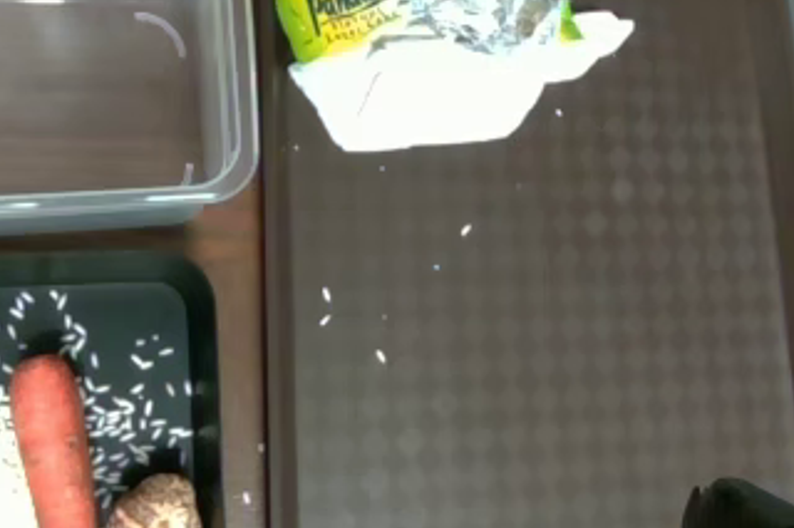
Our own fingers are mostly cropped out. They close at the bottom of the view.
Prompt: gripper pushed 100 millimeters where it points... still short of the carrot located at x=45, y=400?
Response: yep

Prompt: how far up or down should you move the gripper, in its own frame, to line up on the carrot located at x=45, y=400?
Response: 133 millimeters down

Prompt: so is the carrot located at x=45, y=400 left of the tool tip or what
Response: yep

